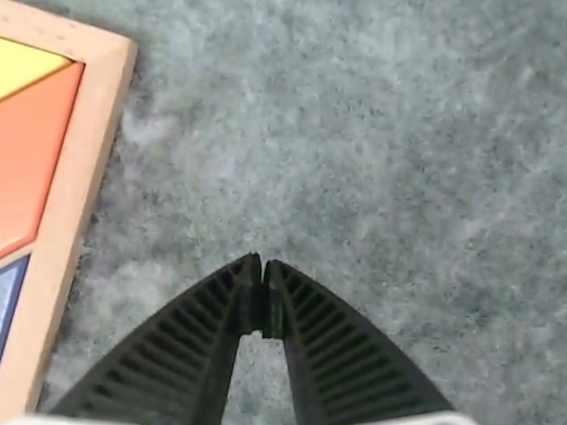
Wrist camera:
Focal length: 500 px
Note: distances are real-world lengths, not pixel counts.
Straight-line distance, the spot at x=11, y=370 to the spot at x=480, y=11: 16.9 cm.
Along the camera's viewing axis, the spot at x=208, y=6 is 14.2 cm out.
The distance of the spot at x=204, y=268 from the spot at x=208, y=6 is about 7.6 cm.
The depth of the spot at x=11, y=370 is 13.9 cm.
